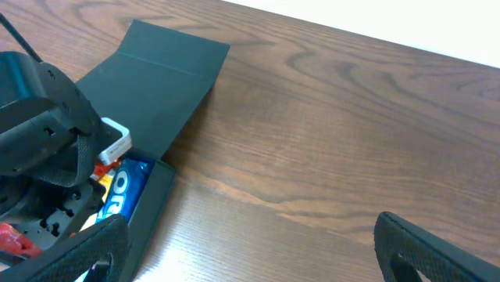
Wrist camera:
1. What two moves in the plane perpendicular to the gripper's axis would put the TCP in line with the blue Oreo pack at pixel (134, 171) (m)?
left: 0.150, then down: 0.105
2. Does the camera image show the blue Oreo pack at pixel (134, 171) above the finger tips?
yes
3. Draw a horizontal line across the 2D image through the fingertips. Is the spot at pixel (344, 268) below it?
yes
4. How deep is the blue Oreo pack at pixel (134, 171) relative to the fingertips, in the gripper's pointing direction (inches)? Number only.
8.4
